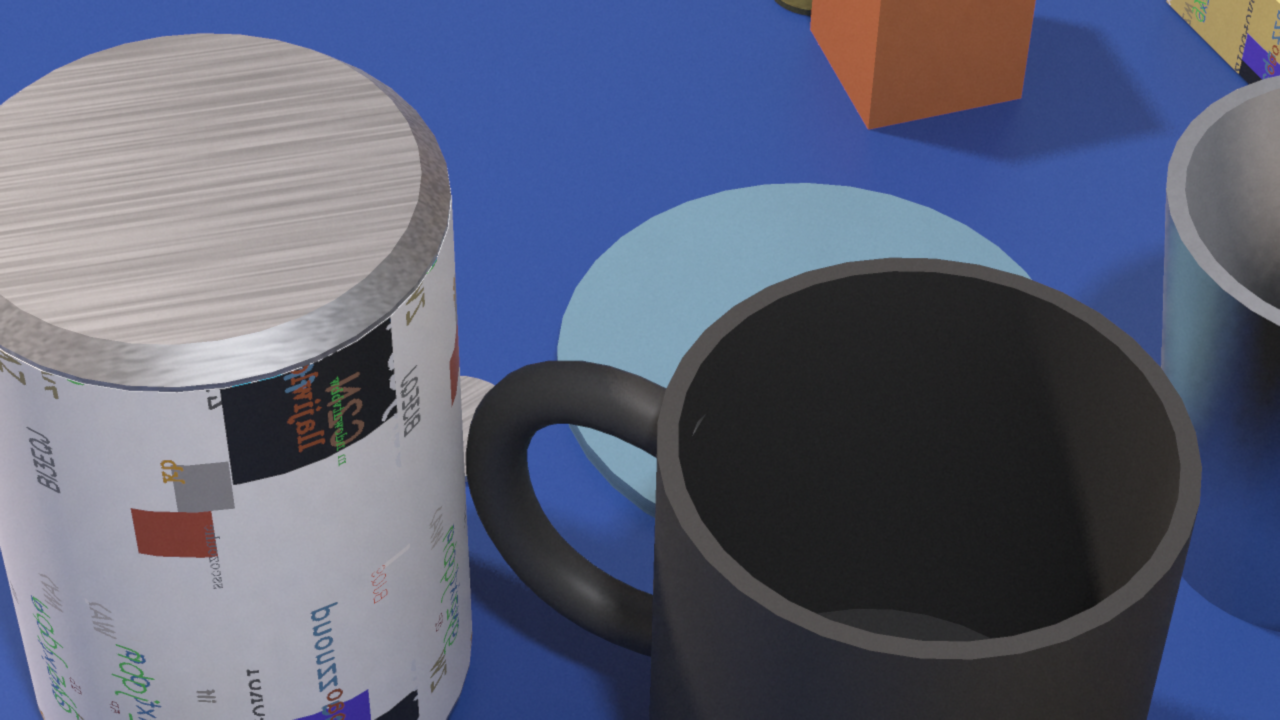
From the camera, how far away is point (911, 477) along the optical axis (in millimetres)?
445

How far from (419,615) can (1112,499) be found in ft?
0.357

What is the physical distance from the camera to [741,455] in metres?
0.427

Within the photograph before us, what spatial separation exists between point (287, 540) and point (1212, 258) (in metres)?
0.150

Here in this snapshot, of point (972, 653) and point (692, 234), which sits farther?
point (692, 234)

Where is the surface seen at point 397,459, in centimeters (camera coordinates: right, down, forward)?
(-3.5, 1.4, 39.5)

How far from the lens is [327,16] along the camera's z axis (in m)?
0.587

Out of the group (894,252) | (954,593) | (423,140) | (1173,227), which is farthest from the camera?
(894,252)

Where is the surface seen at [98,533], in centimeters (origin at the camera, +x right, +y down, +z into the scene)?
(-7.7, 2.5, 38.8)

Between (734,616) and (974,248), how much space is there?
0.179 meters

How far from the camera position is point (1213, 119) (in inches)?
17.58

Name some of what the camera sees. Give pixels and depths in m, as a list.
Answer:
- mug [877, 502]: 0.449 m

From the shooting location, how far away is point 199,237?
378 mm

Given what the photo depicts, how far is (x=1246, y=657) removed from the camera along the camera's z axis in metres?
0.468

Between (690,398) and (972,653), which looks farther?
(690,398)

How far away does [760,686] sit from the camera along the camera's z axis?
1.239 feet

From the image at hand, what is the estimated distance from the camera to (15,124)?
0.394 metres

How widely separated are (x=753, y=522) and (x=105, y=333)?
12.2cm
